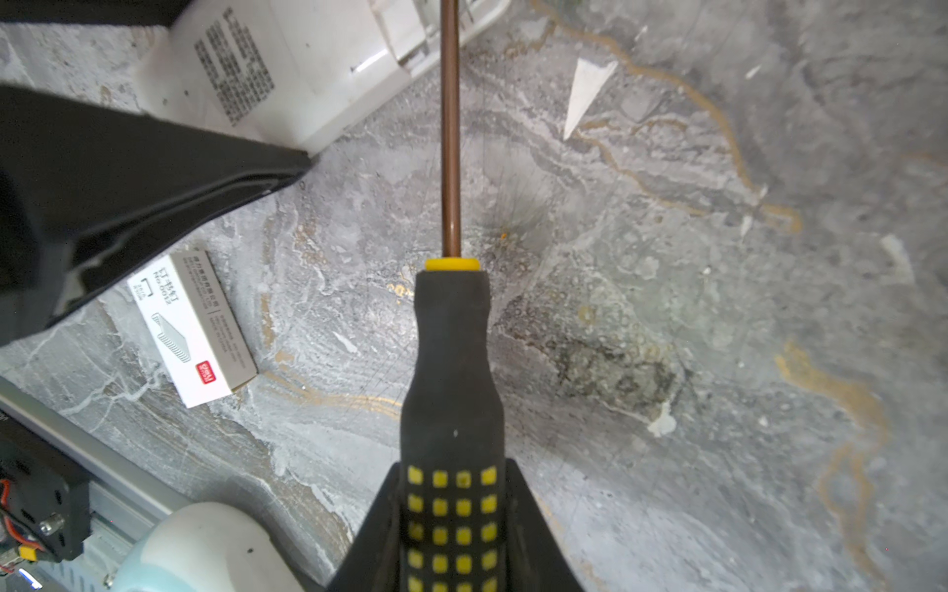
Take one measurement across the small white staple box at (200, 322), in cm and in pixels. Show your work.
Actual span ≈ 3.2 cm
Edges: (156, 342), (230, 310)
Span in pixels = sqrt((230 - 156)^2 + (342 - 310)^2) = 81 px
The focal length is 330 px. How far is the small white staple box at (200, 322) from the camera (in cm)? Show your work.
Distance from the camera = focal length * actual span / span in pixels = 330 * 3.2 / 81 = 13.0 cm
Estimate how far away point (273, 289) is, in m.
0.136
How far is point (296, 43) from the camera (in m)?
0.094
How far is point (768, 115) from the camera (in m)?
0.080
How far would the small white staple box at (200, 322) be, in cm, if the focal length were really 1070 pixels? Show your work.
Distance from the camera = focal length * actual span / span in pixels = 1070 * 3.2 / 81 = 42.3 cm
